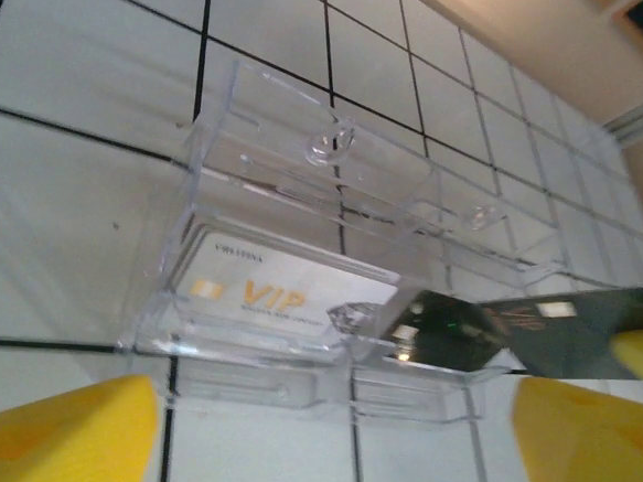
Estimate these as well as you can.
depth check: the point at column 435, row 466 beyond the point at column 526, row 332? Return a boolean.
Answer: True
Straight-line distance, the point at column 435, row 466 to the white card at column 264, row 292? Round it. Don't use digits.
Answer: Six inches
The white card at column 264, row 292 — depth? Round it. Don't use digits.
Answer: Seven inches
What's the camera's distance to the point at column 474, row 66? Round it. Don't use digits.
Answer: Twenty inches
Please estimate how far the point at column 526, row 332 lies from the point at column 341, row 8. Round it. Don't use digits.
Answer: Thirteen inches
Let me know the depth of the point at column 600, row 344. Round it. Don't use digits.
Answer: Six inches
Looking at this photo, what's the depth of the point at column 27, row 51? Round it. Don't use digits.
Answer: Eight inches
